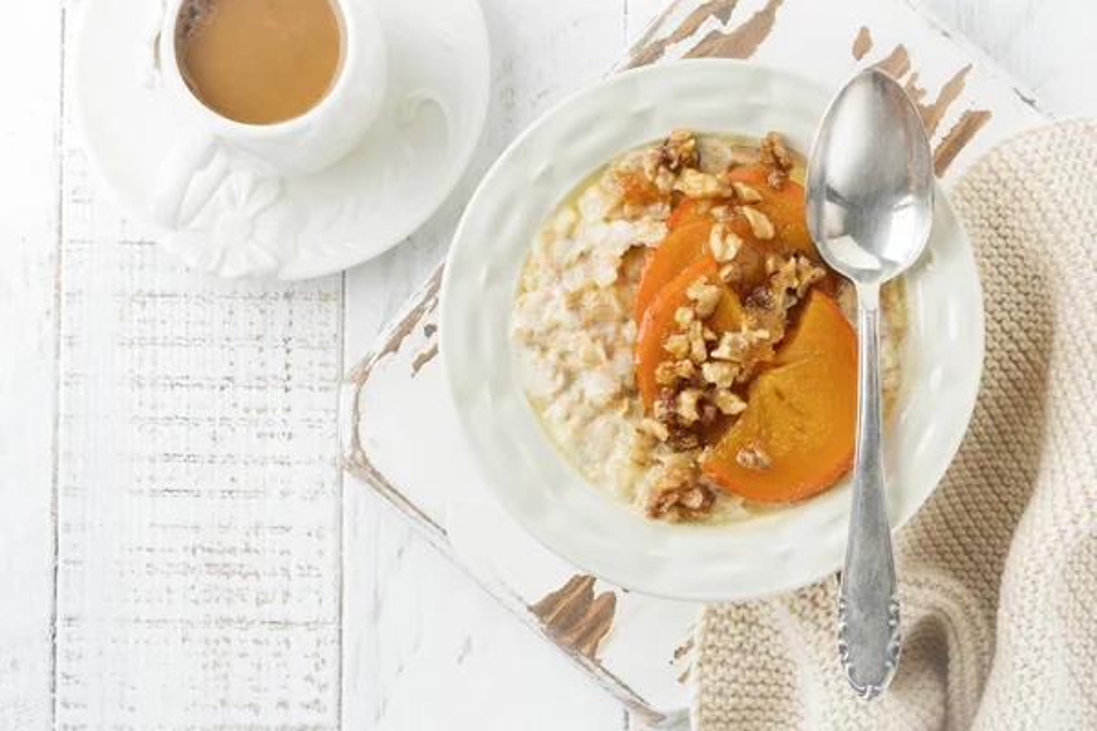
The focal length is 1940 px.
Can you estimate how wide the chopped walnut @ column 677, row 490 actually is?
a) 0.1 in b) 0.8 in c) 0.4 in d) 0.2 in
b
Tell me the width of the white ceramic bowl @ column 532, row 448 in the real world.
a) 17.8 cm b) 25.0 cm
a
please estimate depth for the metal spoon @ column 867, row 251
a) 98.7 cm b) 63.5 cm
b
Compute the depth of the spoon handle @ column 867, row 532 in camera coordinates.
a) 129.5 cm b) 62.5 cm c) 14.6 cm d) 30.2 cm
b
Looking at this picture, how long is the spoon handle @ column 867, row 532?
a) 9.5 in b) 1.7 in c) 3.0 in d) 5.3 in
d
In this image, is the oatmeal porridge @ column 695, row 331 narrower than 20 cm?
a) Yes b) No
a
